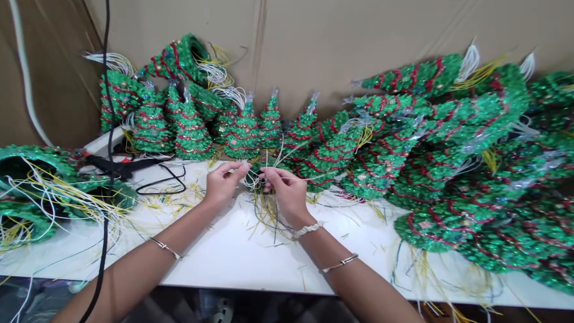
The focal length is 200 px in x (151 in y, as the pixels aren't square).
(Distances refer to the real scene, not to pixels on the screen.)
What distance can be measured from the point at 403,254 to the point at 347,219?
0.386 ft

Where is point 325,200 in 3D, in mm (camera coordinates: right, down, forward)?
(84, 118, 463)

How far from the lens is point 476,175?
0.546 metres

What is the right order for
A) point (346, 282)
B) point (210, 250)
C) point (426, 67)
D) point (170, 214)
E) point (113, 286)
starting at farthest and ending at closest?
point (426, 67) → point (170, 214) → point (210, 250) → point (346, 282) → point (113, 286)

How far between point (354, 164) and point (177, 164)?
46.1cm

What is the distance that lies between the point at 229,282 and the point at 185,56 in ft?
1.763

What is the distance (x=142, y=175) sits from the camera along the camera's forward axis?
1.333 ft

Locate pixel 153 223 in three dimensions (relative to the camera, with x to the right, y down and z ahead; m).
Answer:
(-0.233, 0.141, 0.299)

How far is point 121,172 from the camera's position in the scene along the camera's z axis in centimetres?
37.2

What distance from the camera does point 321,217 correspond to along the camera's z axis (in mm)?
411

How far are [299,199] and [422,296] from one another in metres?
0.263

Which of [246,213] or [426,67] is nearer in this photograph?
[246,213]

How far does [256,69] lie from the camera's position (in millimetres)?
541

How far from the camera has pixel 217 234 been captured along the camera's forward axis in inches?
12.35

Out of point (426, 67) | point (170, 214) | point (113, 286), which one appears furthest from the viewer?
point (426, 67)

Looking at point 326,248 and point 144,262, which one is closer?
point 144,262

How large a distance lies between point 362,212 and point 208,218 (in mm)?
327

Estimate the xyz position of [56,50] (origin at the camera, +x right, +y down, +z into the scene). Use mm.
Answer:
(-404, -260, 335)

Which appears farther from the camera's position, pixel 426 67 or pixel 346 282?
pixel 426 67

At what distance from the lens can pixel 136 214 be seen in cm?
31.0

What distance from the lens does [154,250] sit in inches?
8.53

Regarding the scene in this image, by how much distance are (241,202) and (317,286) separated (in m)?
0.232

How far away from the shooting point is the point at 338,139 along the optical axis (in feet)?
1.380
